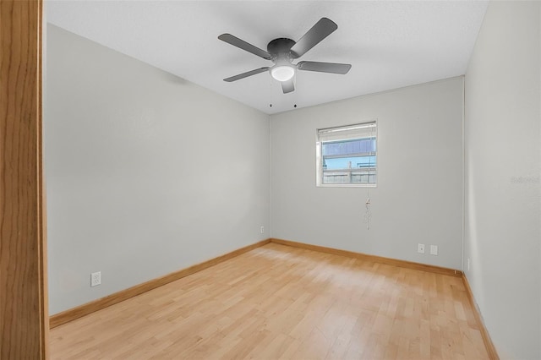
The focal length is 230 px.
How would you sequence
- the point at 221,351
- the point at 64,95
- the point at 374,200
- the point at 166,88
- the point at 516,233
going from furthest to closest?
the point at 374,200
the point at 166,88
the point at 64,95
the point at 221,351
the point at 516,233

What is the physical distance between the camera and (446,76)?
2.74 metres

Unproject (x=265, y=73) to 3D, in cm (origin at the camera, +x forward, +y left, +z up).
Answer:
(268, 6, 123)

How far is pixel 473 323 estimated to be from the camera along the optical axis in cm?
188

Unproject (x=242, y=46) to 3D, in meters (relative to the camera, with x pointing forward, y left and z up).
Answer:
(1.73, 0.21, 0.99)

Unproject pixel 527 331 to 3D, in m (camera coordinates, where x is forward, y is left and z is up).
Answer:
(1.03, -1.14, -0.67)

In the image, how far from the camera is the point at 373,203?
3.29m

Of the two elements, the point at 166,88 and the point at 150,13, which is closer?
the point at 150,13

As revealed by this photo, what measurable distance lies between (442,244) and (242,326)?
2529 millimetres

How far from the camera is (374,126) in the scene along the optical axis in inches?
131

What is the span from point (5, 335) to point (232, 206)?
122 inches

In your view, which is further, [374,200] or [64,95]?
[374,200]

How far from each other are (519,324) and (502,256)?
37cm

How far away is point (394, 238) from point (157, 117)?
330 cm

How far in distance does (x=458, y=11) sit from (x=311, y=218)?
2.93 metres

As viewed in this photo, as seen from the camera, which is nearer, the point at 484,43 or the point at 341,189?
the point at 484,43

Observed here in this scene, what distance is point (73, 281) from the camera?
193 centimetres

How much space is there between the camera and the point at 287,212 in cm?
412

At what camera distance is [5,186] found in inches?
17.7

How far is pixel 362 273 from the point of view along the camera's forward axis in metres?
2.88

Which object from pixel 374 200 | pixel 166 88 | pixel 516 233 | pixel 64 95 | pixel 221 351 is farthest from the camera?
pixel 374 200

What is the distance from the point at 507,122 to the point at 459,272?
219 cm

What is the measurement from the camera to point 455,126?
275 cm
